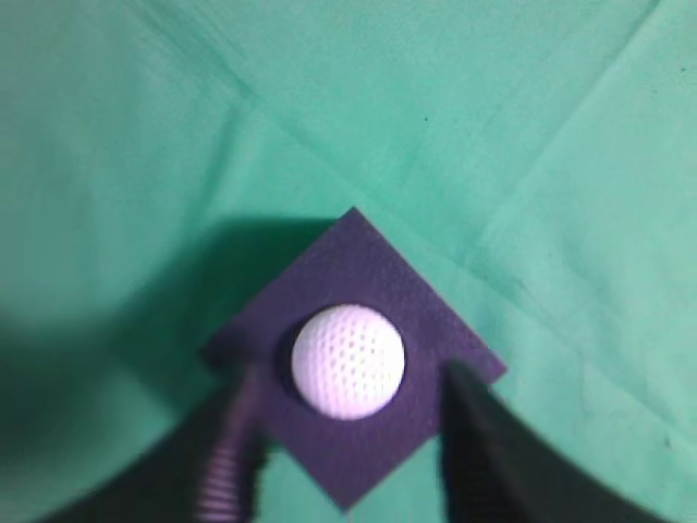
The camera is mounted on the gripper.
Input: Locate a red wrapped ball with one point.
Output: Red wrapped ball not found.
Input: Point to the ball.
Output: (349, 361)
